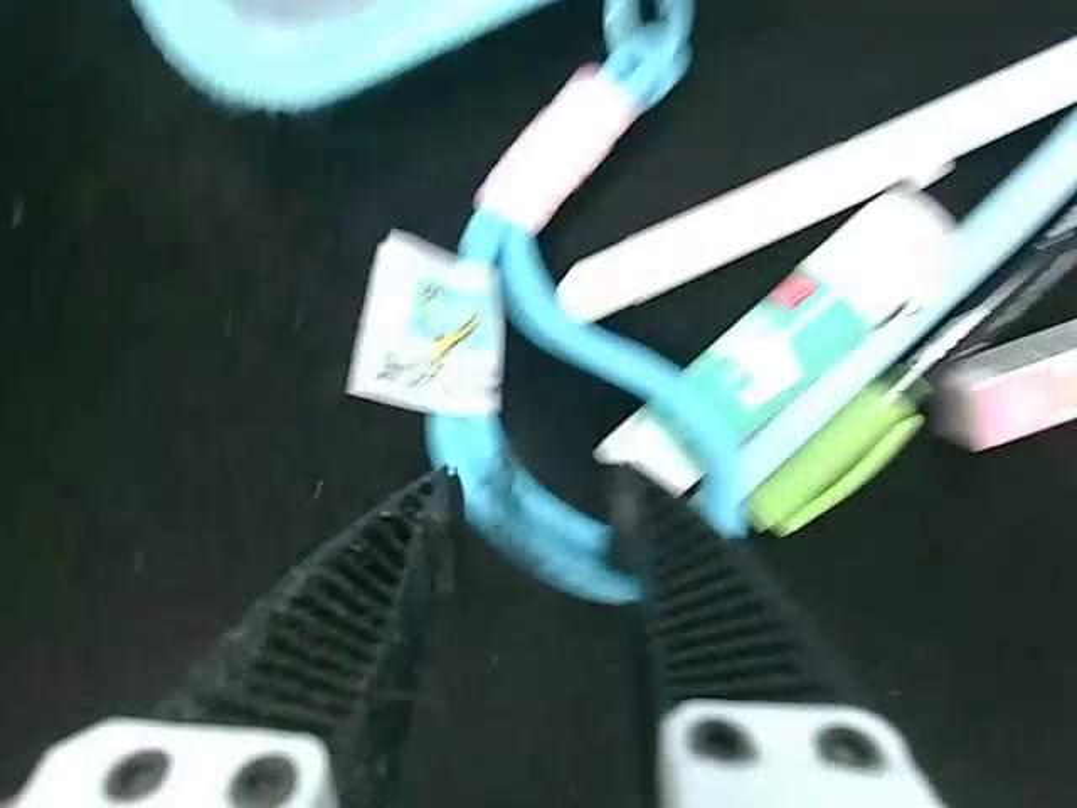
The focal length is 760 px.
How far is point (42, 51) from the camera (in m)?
0.148
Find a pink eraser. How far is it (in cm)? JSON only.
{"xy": [1008, 386], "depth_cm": 16.8}
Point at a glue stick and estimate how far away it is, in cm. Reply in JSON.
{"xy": [808, 327], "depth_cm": 16.0}
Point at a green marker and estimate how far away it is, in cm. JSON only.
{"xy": [832, 463], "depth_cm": 16.8}
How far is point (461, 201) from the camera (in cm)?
16.1
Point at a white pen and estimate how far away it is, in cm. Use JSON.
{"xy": [808, 179], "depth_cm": 16.2}
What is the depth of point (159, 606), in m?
0.173
